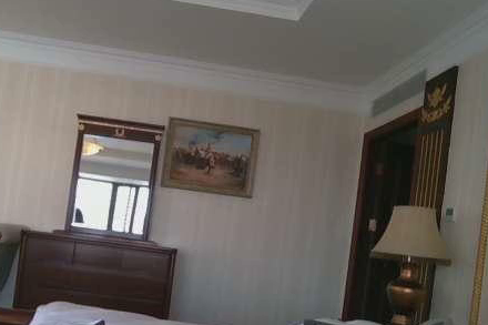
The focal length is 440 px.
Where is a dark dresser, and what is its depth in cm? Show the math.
Pixel: (111, 273)
Opposite edges: (17, 268), (172, 278)
Size in pixels = sqrt((172 - 17)^2 + (278 - 268)^2) = 155 px
Real size ≈ 113.5 cm
Depth = focal length * real size / size in pixels = 440 * 113.5 / 155 = 322.2 cm
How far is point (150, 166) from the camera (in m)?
3.692
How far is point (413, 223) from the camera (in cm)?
248.2
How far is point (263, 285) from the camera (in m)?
3.786
